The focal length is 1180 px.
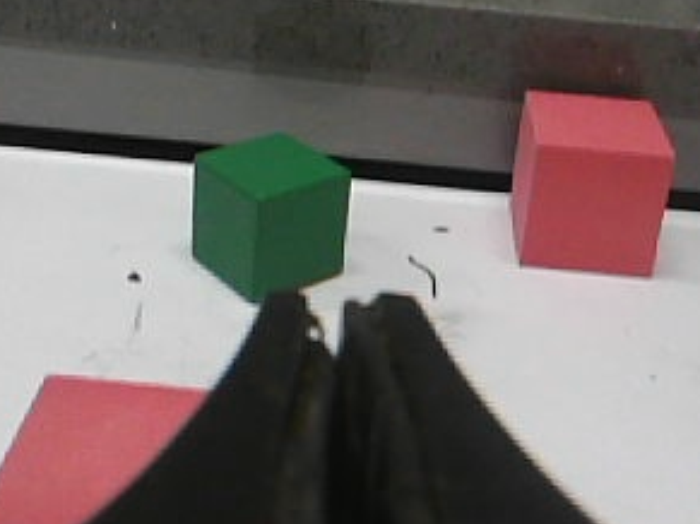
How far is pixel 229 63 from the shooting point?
571 millimetres

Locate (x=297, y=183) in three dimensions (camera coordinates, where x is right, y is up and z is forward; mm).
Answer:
(-21, 31, 476)

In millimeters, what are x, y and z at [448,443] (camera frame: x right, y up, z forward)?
(8, -14, 93)

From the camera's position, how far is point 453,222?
0.563 m

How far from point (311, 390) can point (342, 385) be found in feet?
0.049

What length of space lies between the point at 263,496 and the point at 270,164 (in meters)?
0.410

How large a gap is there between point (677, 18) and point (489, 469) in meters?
0.505

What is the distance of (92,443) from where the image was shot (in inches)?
12.41

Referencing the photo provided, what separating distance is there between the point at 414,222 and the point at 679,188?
13.8 centimetres

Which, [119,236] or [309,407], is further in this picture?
[119,236]

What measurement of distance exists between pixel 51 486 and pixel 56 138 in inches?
13.16

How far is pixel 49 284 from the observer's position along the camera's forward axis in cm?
49.0

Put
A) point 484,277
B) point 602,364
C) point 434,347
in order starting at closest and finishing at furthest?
point 434,347, point 602,364, point 484,277

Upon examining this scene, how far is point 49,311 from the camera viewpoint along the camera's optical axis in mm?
473

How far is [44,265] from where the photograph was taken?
502 mm

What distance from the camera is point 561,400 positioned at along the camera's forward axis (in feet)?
1.477

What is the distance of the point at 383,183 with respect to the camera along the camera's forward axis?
59.1cm

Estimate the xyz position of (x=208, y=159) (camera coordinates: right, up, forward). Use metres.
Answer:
(-0.059, 0.042, 0.488)

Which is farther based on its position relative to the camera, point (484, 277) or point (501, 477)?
point (484, 277)

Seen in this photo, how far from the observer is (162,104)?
1.923ft

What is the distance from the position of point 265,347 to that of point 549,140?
0.408 meters

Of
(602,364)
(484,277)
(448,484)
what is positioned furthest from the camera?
(484,277)

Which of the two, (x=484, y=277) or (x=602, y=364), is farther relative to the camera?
(x=484, y=277)
